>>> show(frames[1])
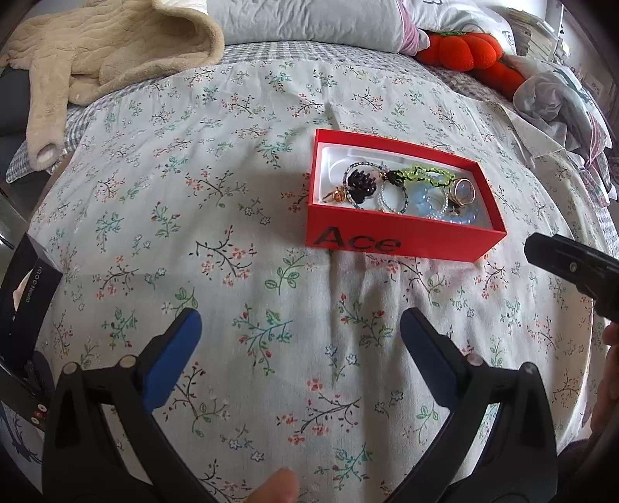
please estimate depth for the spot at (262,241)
21.0 centimeters
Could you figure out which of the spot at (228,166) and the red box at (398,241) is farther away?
The spot at (228,166)
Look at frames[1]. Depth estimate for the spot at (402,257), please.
20.0 centimeters
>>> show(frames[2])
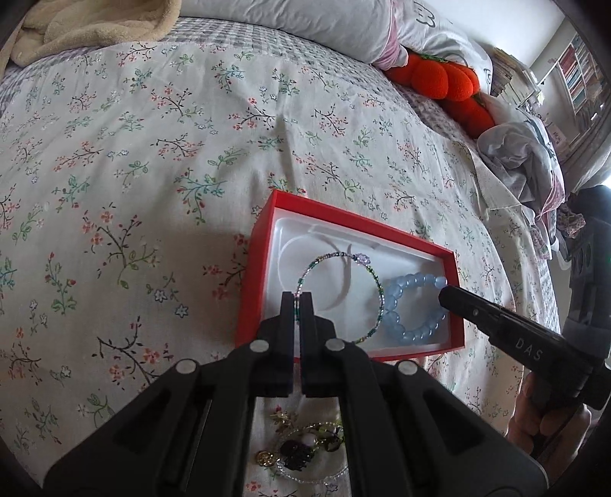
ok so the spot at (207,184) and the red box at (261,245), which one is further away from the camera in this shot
The spot at (207,184)
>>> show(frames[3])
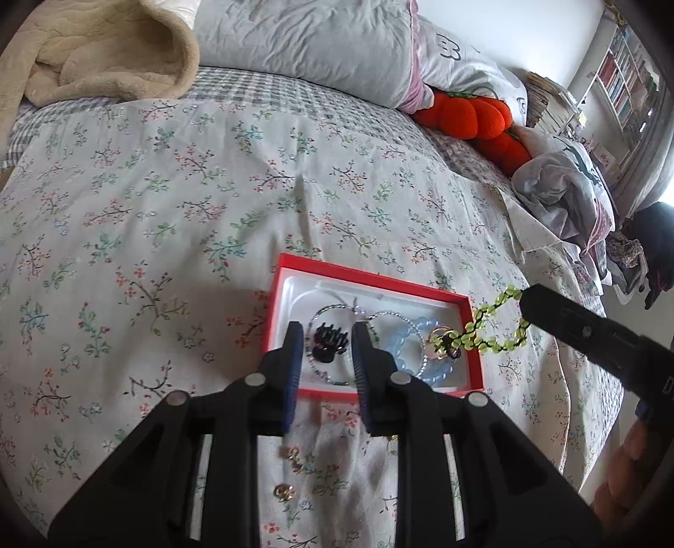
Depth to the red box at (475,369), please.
18.4 centimeters
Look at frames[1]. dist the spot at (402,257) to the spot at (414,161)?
9.5 centimeters
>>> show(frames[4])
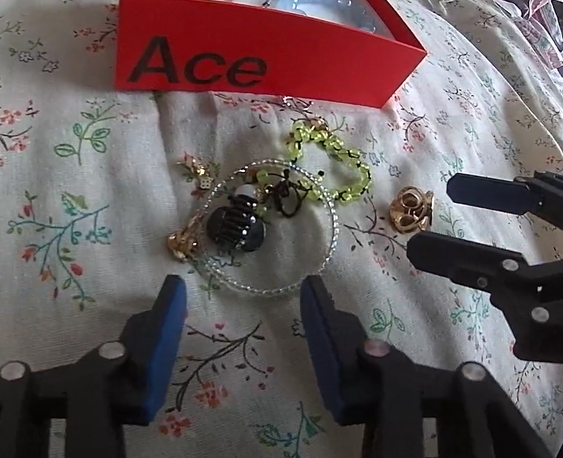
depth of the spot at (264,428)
11.5 centimeters
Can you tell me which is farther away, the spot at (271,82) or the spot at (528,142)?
The spot at (528,142)
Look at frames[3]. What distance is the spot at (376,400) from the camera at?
7.1 centimeters
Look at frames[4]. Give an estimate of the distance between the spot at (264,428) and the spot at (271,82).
17.1 centimeters
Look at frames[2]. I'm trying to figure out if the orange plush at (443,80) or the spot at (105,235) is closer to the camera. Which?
The spot at (105,235)
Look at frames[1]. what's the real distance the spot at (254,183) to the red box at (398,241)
15.1 centimeters
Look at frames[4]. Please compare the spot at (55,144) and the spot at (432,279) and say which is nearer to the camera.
The spot at (55,144)
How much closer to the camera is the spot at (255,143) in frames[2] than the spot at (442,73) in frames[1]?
25.9 centimeters
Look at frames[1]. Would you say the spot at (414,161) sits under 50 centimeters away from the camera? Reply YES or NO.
YES
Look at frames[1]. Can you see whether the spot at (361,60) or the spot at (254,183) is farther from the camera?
The spot at (361,60)
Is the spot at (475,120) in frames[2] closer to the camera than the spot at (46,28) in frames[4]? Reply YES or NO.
NO
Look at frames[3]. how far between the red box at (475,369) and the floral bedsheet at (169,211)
34.0 centimeters
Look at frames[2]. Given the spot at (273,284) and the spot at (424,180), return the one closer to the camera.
The spot at (273,284)
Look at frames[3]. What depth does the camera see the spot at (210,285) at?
20.5 centimeters
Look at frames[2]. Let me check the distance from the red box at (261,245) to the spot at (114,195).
14.3 centimeters
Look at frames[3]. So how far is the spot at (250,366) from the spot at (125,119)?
39.2 centimeters
